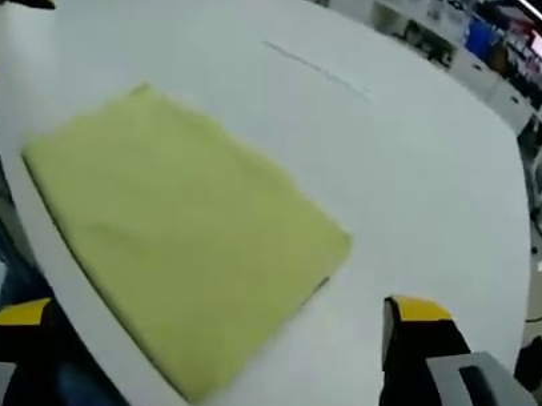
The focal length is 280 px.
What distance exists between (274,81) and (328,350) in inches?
16.56

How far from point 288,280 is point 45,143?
0.337m

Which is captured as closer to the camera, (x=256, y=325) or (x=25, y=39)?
(x=256, y=325)

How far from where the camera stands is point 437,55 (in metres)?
3.349

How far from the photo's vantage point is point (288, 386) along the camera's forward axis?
19.8cm

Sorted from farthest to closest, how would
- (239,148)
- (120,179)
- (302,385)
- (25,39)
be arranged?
(25,39) → (239,148) → (120,179) → (302,385)

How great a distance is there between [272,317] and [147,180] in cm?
18.7

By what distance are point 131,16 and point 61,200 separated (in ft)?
2.103

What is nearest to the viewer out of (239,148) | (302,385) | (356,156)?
(302,385)

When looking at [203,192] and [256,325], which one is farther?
[203,192]

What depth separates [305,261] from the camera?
25.9 centimetres

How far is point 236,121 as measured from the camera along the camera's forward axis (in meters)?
0.375

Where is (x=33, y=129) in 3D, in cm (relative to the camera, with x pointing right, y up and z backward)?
(-33.0, 10.0, -28.5)

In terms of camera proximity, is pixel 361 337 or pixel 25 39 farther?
pixel 25 39

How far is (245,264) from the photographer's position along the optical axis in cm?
24.7

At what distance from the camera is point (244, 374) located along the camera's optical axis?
0.197 meters

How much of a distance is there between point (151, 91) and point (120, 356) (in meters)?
0.364

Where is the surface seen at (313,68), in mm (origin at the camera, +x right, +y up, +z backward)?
(97, 275, -537)

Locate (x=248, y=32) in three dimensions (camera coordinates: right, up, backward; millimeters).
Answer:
(-41, 415, -601)

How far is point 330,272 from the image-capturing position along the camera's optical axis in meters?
0.268

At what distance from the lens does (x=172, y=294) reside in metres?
0.218

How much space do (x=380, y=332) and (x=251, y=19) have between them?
2.589 ft

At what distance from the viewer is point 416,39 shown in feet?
11.384
